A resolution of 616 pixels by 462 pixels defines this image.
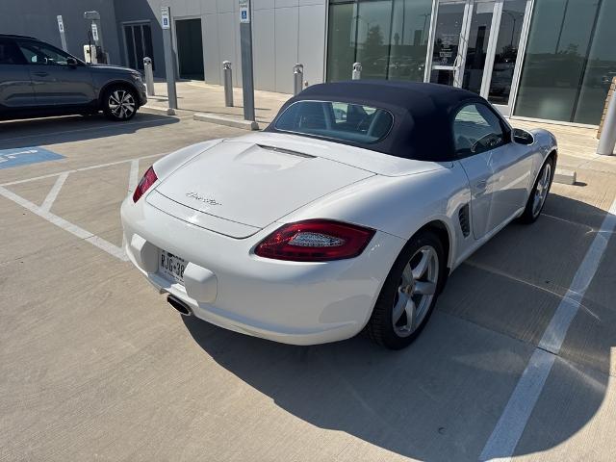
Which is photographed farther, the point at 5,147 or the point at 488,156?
the point at 5,147

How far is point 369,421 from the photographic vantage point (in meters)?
2.23

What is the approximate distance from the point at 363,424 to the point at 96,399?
1352mm

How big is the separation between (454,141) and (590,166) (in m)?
5.40

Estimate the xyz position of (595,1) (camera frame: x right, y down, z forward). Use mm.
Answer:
(6003, -4797, 9492)

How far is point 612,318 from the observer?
311 cm

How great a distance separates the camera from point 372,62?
539 inches

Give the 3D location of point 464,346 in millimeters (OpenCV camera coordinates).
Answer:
(951, 705, 2762)

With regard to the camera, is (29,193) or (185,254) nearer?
(185,254)

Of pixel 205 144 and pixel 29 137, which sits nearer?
pixel 205 144

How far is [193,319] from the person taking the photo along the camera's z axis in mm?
3000

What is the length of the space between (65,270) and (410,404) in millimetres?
2788

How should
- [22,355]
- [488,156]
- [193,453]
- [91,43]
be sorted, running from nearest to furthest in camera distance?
1. [193,453]
2. [22,355]
3. [488,156]
4. [91,43]

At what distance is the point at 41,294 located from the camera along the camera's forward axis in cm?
324

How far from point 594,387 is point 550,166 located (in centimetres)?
303

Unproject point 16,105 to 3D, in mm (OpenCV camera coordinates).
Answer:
(-5483, -2365, 8555)

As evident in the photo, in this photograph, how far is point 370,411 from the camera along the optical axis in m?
2.29

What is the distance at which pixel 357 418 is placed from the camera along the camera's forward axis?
2248 mm

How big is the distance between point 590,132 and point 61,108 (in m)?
11.2

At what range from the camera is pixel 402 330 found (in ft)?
8.86

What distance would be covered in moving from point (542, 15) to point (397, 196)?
1027 cm

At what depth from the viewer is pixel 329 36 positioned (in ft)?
47.5

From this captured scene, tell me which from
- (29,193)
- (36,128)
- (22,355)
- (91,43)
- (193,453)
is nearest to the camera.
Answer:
(193,453)
